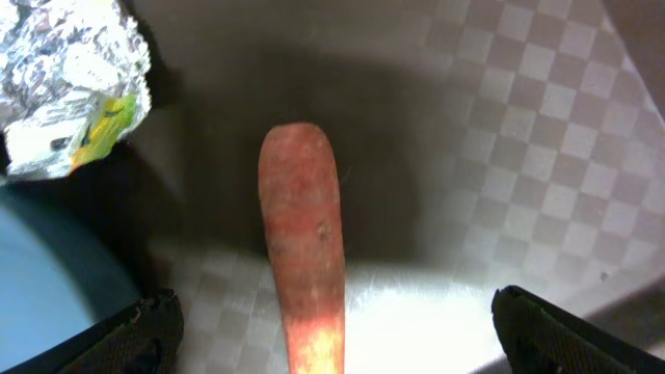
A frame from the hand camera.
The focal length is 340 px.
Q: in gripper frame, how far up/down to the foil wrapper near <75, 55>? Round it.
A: Up: 6 cm.
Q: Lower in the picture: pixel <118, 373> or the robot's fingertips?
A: Pixel <118, 373>.
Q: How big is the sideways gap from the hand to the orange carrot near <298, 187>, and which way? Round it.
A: Left: 1 cm.
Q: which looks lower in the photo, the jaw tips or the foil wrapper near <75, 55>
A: The jaw tips.
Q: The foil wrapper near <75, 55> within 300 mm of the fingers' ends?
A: Yes.
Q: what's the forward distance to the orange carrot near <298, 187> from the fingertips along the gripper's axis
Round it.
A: 3 cm.
